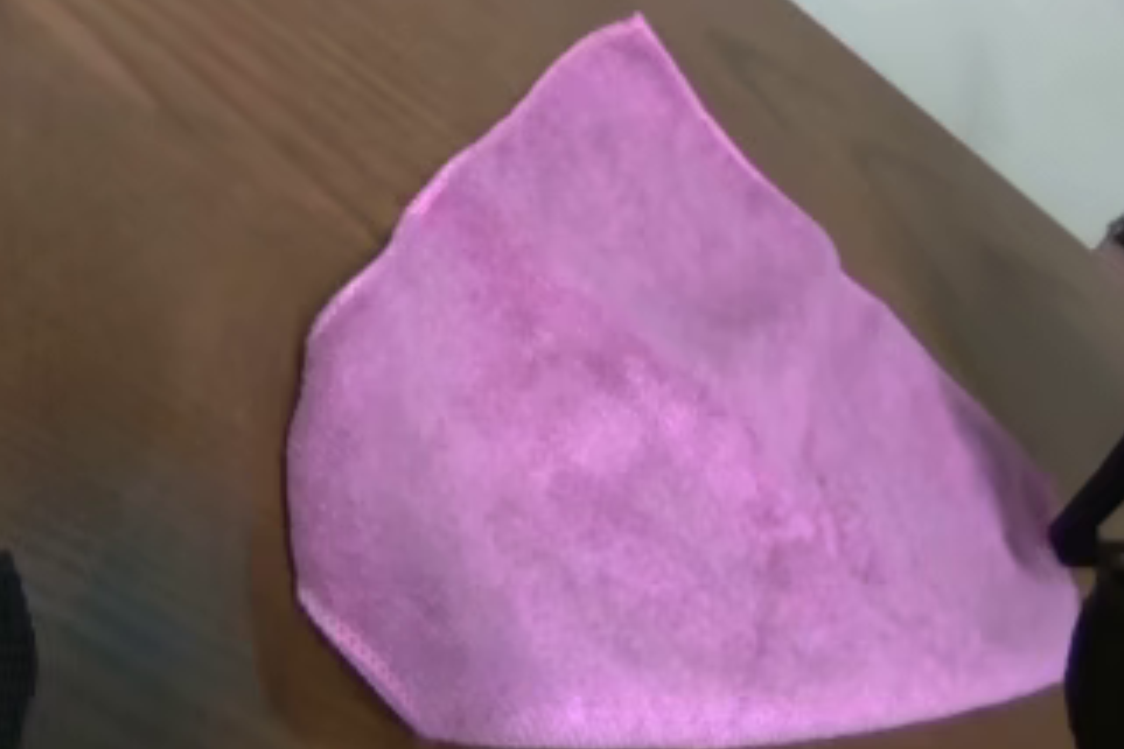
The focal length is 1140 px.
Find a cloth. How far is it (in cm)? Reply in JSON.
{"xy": [667, 509], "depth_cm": 32.0}
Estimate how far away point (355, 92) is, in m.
0.353
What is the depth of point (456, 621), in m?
0.262
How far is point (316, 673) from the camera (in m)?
0.237
